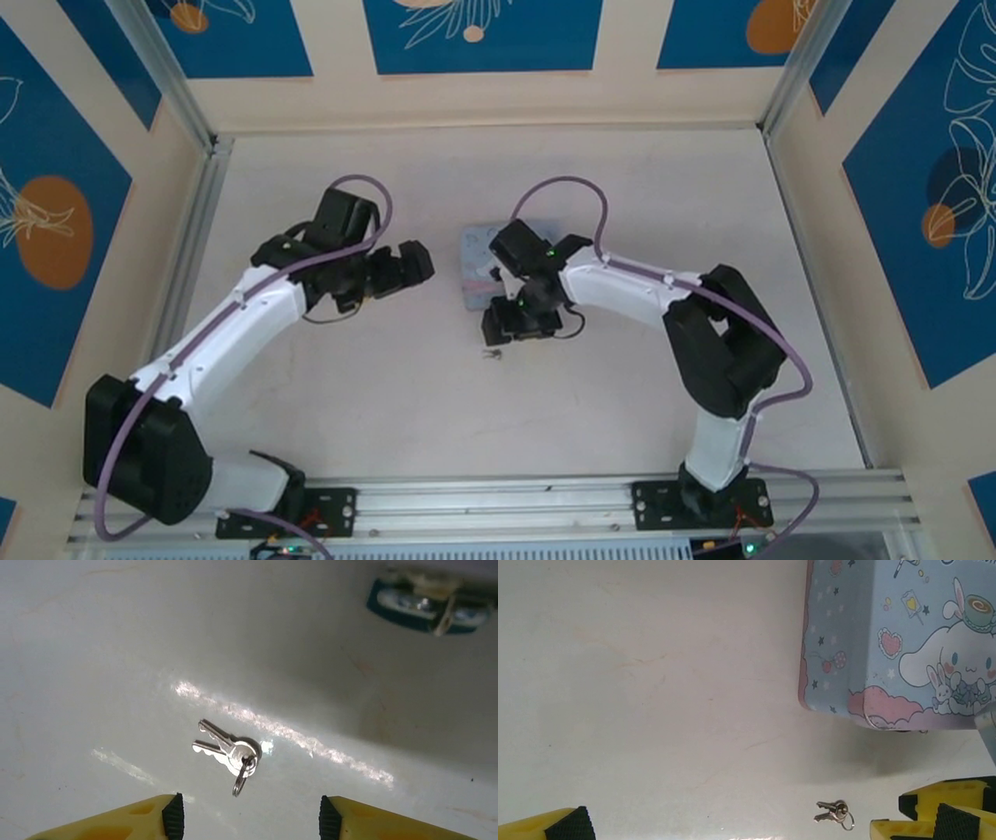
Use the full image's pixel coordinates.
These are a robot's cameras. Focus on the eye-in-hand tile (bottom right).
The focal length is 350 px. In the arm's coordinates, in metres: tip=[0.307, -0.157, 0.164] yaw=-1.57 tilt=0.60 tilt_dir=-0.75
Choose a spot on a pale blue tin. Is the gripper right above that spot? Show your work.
Pale blue tin: pixel (914, 626)
Going straight down, the gripper lands at: (667, 740)
Offset right in the image ≈ 0.133 m
Offset up in the image ≈ 0.069 m
Image right, in the arm's axes = (cos(yaw), sin(yaw)) = (cos(-1.57), sin(-1.57)) = (0.001, -1.000)
Image up, in the arm's axes = (-sin(yaw), cos(yaw)) = (1.000, 0.001)
Move = offset right × image right + offset up × image up = 0.133 × (0.001, -1.000) + 0.069 × (1.000, 0.001) = (0.069, -0.133) m
Goal = tip + move = (0.307, -0.157) + (0.069, -0.133) = (0.376, -0.290) m
Distance to move = √(0.069² + (-0.133)²) = 0.150 m
Lined up (within 0.02 m)? 0.150 ≥ 0.02, so no
